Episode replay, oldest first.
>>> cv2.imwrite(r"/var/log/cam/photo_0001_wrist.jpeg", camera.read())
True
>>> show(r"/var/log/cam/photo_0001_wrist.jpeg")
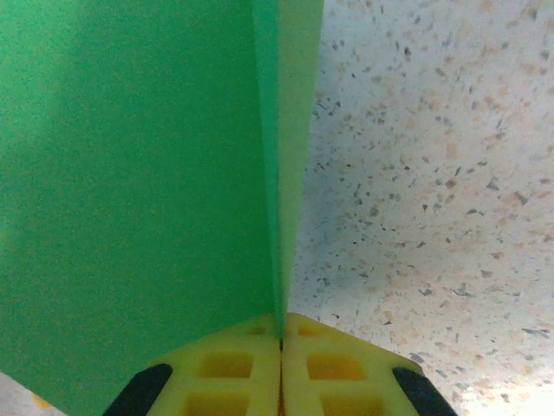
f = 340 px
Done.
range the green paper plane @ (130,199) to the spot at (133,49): 0.063 metres
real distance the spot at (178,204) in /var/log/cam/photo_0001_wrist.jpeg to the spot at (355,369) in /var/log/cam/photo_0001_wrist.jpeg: 0.103 metres
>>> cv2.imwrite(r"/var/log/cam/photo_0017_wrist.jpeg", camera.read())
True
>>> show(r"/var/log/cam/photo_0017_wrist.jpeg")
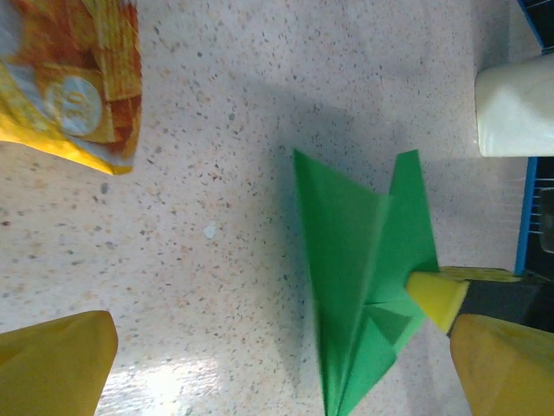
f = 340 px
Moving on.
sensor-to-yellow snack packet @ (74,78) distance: 0.119 metres
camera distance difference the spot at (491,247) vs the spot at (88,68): 0.406 metres
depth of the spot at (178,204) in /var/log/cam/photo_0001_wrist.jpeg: 0.145 metres
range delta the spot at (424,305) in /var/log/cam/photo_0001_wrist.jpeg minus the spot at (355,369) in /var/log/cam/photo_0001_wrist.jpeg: 0.057 metres
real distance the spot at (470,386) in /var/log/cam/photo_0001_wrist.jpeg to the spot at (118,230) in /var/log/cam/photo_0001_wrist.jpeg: 0.155 metres
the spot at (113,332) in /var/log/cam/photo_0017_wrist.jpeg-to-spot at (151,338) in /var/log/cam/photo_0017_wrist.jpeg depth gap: 0.090 metres
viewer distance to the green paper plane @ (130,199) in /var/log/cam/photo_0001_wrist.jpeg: 0.149 metres
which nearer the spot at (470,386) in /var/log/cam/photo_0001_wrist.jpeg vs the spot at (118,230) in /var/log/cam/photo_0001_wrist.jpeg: the spot at (470,386) in /var/log/cam/photo_0001_wrist.jpeg
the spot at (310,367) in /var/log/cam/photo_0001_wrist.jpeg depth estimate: 0.067 metres
